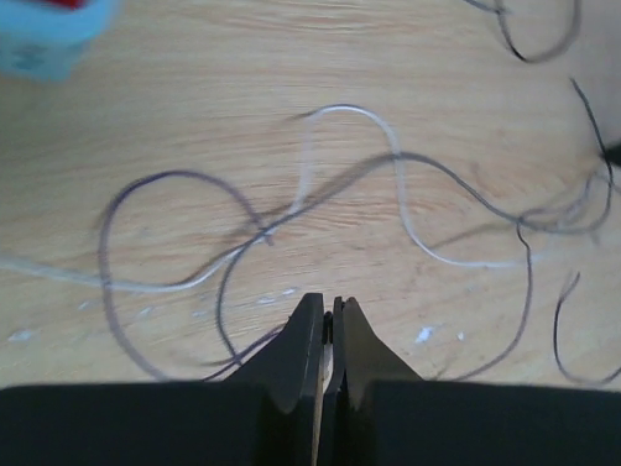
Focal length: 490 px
- Does the surface at (111, 233) appear deeper in the image than the surface at (594, 287)?
= no
- Estimate the distance that separates the surface at (163, 155) and the surface at (178, 261). Use mm. Number only.
= 55
- If I drew a straight line from the surface at (111, 233) to the surface at (417, 184), how long would it be in mm? Number only.
= 198
- What depth does the camera see the surface at (332, 205) at in mm? Number only.
= 299
- Is the surface at (163, 155) farther from the camera than the surface at (417, 184), or is it the other way around?
= surface at (417, 184)
- How far away does the surface at (401, 198) sit from the point where this was shot in mm? Number only.
= 326
